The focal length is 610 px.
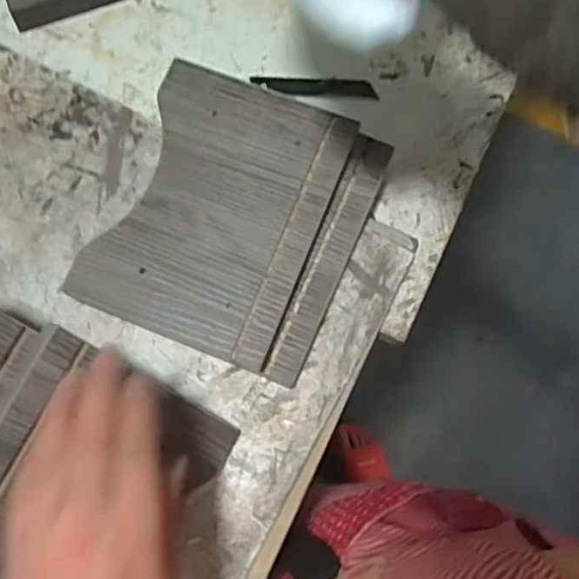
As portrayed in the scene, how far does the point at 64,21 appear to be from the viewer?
0.517m

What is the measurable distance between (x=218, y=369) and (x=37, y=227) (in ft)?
0.570

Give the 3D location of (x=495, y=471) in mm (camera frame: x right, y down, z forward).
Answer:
(461, 411, 1387)

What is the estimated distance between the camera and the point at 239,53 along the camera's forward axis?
1.693 ft

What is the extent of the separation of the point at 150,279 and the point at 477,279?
1.131 metres

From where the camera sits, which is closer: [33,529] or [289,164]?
[33,529]

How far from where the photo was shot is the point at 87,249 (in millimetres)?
409

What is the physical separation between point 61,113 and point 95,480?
32.4cm

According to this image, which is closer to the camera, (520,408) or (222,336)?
(222,336)

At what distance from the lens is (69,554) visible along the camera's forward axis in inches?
9.56

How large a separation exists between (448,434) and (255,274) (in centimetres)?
104.6

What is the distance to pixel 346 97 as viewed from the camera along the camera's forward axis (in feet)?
1.680

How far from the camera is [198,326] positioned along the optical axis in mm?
406

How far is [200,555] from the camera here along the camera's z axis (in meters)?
0.387

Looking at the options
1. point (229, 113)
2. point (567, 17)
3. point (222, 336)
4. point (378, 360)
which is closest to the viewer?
point (567, 17)

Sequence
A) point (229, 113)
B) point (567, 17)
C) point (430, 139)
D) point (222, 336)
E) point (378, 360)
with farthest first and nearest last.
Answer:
1. point (378, 360)
2. point (430, 139)
3. point (229, 113)
4. point (222, 336)
5. point (567, 17)

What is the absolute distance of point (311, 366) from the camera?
1.406ft

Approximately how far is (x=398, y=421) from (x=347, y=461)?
6.21 inches

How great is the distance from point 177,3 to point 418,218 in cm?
27.3

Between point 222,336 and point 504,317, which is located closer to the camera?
point 222,336

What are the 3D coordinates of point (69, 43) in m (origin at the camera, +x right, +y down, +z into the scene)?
(-0.185, -0.206, 0.513)

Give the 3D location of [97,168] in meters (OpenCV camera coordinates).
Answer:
(-0.147, -0.092, 0.462)

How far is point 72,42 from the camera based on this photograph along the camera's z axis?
1.682 ft
